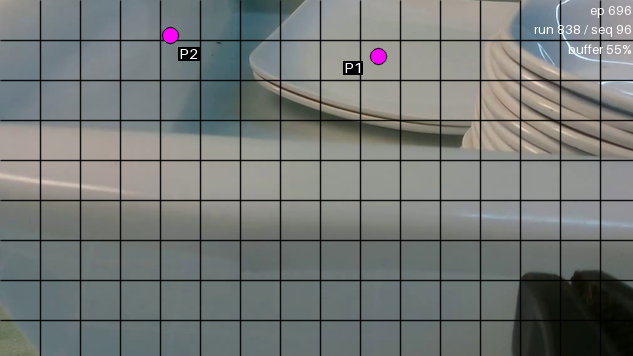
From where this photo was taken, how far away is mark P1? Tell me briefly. About 481 mm from the camera.
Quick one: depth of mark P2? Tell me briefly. Depth: 407 mm.
